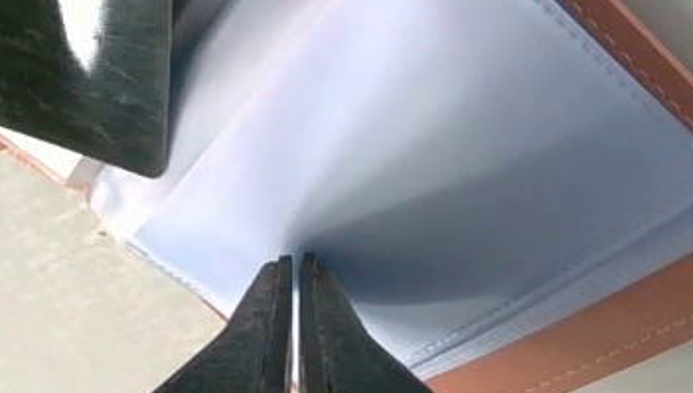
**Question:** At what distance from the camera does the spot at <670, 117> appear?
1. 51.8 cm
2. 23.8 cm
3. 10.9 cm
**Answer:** 3

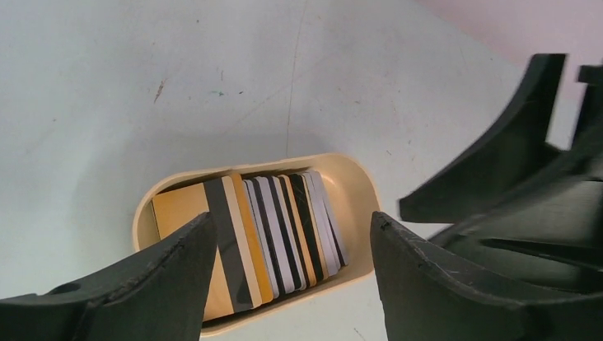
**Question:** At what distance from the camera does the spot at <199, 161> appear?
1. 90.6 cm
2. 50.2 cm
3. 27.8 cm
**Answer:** 3

